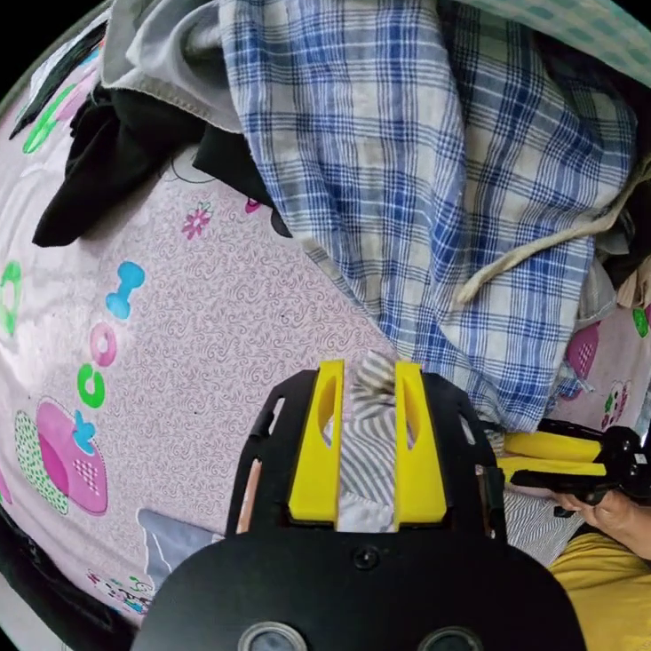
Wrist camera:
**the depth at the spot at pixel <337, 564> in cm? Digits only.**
3.7

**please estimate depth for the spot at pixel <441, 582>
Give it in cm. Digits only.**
2.9

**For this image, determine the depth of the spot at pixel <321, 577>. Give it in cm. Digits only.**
3.5

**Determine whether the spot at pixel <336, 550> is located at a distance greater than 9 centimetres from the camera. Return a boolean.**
False

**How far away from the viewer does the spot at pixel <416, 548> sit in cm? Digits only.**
3.8

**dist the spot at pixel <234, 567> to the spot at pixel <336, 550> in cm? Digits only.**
2.5

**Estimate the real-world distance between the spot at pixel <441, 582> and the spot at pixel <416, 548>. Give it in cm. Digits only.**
1.0

